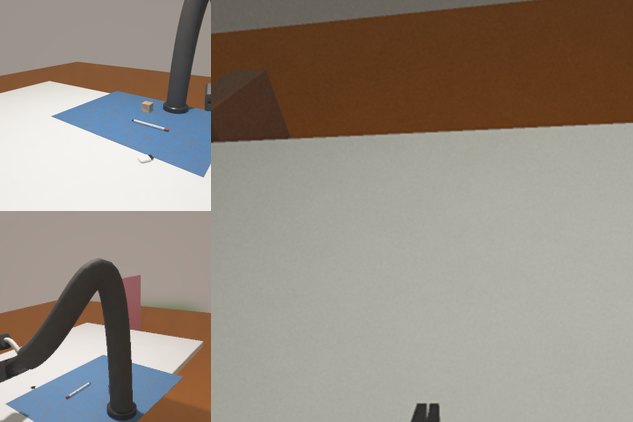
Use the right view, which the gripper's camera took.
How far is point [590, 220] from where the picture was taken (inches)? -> 13.6 in
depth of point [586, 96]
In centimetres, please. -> 227.7 cm
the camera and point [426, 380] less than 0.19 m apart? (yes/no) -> no
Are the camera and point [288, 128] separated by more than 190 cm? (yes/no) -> yes
